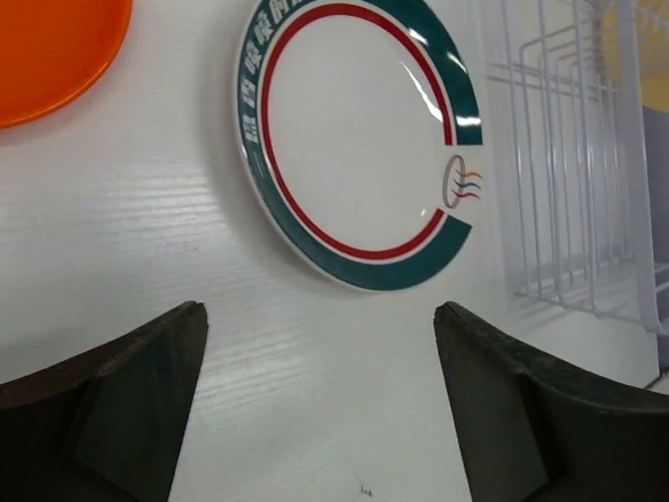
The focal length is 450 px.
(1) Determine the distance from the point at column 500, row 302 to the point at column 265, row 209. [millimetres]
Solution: Around 241 millimetres
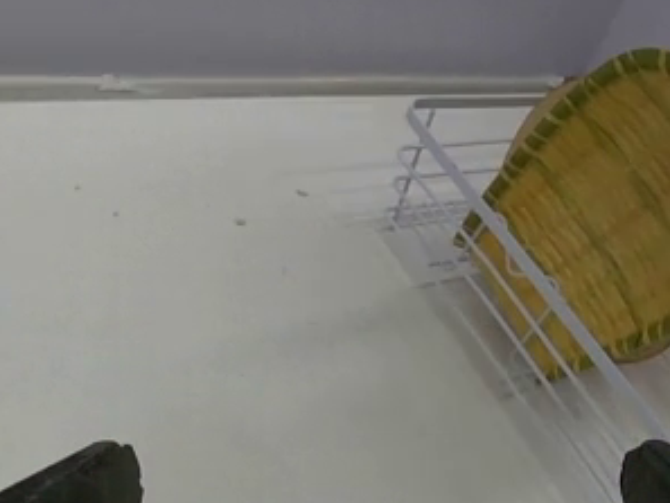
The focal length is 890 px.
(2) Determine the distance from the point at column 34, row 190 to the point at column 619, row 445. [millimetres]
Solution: Around 444 millimetres
